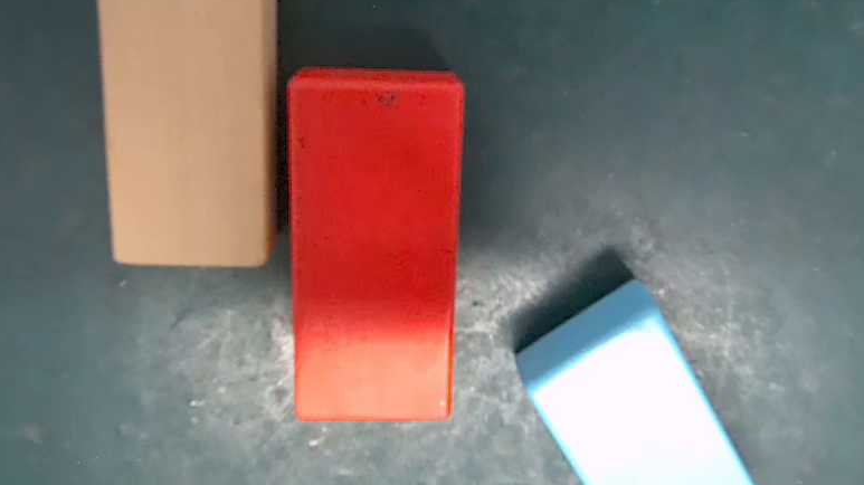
Planning a pinch grasp on the short red painted block @ (374, 245): how wide is it? Answer: 26 mm
What is the real-world size of the short red painted block @ (374, 245) at its longest? Answer: 54 mm
